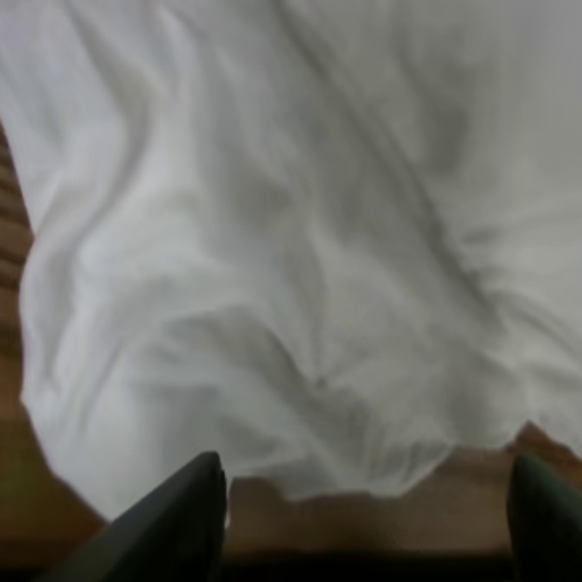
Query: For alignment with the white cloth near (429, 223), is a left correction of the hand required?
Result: No.
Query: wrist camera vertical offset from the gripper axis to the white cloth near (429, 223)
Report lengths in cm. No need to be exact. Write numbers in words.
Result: Two centimetres up.
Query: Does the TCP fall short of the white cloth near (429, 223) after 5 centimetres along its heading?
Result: Yes.
